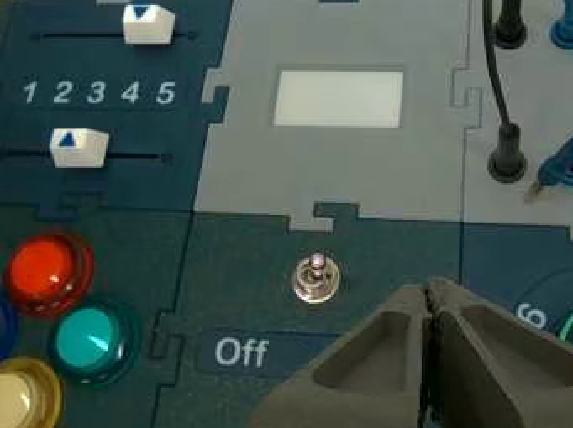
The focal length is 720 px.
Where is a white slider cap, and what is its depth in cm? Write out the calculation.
Pixel: (76, 143)
Endpoints: (51, 147), (106, 147)
Size in pixels = 106 - 51 = 55 px
Actual size: about 1.9 cm
Depth = focal length * actual size / size in pixels = 720 * 1.9 / 55 = 24.9 cm
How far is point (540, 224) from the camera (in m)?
0.25
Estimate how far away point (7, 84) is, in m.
0.30
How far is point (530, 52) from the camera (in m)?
0.28
